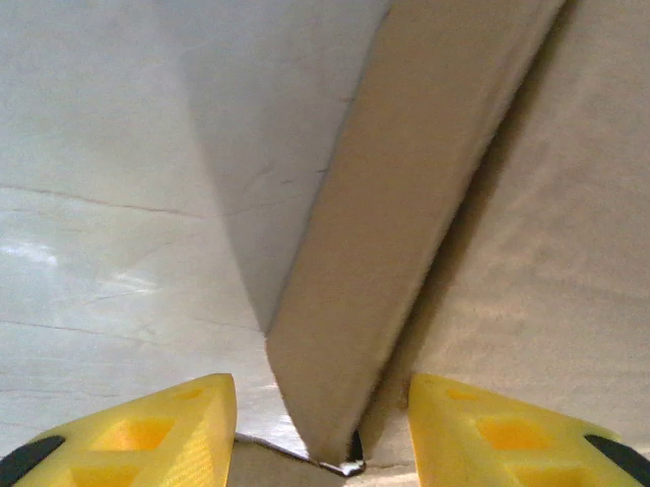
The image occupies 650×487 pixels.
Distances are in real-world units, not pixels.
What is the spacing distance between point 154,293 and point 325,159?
0.211 feet

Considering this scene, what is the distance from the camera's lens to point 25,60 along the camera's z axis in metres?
0.081

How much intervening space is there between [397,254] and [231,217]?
2.14 inches

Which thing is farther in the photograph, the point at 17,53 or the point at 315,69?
the point at 315,69

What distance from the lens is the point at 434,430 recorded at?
7.5 centimetres

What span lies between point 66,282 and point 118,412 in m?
0.049

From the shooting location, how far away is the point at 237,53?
0.097 metres

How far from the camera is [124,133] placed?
9.4cm

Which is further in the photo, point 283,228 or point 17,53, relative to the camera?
point 283,228

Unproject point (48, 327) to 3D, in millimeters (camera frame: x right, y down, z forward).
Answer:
(-73, 22, 107)

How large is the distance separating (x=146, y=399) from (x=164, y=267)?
0.151 ft

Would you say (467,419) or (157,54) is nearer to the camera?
(467,419)

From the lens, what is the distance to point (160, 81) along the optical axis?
0.305 ft

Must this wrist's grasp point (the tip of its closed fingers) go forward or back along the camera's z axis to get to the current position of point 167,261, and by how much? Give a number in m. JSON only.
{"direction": "forward", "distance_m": 0.021}

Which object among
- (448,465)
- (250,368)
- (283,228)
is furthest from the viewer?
(250,368)

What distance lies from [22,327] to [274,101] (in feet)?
0.293

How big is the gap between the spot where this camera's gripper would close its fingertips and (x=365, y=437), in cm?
1.4

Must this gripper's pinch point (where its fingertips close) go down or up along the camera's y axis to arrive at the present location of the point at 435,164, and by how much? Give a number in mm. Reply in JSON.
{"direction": "up", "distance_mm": 51}

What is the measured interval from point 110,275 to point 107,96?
4.7 centimetres

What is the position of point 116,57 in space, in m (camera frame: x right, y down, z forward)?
(-0.045, -0.041, 0.087)

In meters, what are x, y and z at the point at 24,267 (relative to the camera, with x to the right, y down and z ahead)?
(-0.073, 0.006, 0.098)

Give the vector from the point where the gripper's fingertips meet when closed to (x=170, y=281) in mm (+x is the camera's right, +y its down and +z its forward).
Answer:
(-45, -24, 24)

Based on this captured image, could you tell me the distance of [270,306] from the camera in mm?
138

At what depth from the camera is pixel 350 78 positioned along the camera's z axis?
11.3cm

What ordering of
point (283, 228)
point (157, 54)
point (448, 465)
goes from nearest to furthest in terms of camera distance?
point (448, 465) < point (157, 54) < point (283, 228)

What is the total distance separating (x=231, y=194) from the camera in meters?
0.113

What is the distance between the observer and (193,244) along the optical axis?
0.115 m
